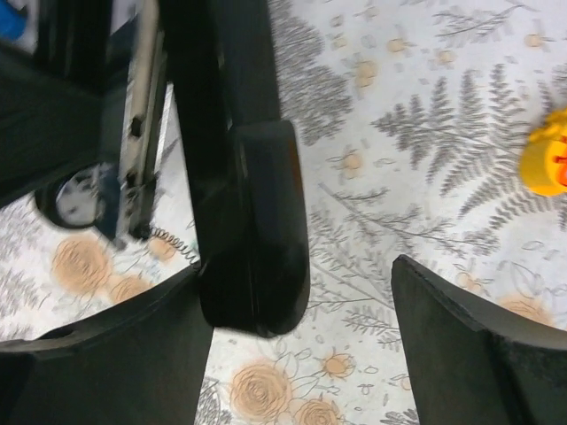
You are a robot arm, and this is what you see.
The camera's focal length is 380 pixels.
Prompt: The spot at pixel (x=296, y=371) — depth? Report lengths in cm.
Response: About 25.1 centimetres.

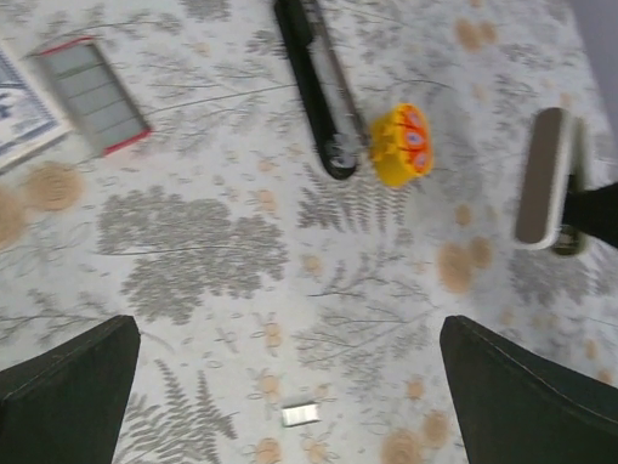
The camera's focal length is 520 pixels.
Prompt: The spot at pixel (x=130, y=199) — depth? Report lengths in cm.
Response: About 32.7 centimetres.

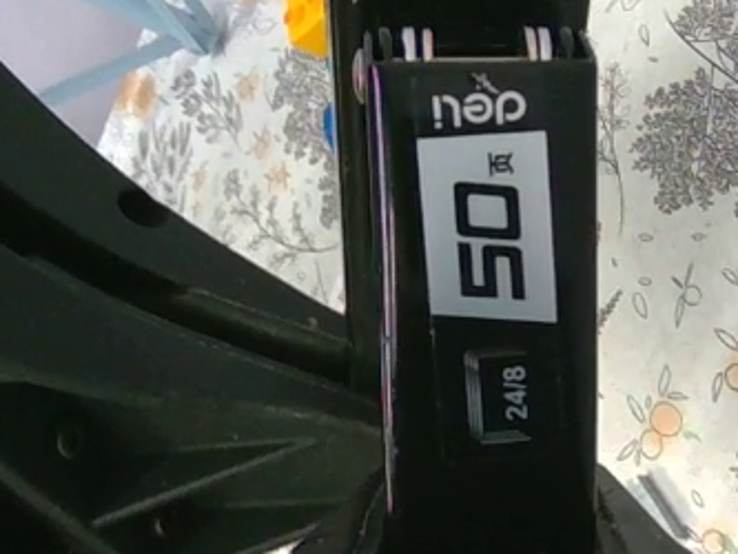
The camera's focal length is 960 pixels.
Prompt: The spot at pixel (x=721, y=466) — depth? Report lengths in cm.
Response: About 28.2 centimetres.

